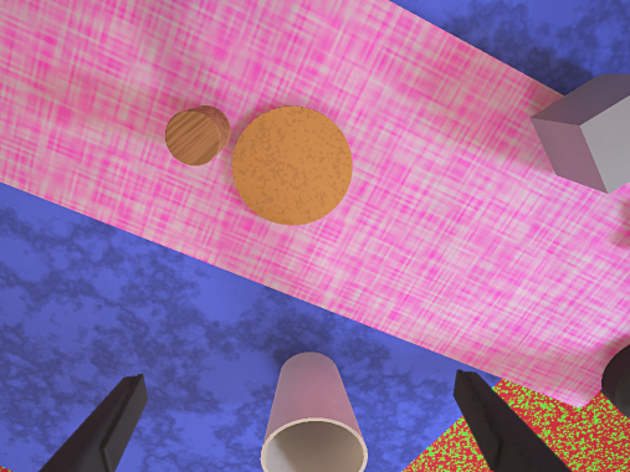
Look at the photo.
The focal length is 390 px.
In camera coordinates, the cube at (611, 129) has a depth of 25.0 centimeters.
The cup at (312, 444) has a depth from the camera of 35.2 centimeters.
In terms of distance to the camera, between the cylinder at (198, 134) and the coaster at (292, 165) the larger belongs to the coaster.
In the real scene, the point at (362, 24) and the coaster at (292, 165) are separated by 11.0 centimeters, point to point.
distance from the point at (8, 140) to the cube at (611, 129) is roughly 42.2 centimeters
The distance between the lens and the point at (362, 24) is 26.6 centimeters.
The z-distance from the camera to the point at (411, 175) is 31.0 centimeters.
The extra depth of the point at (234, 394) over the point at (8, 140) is 10.7 centimeters.
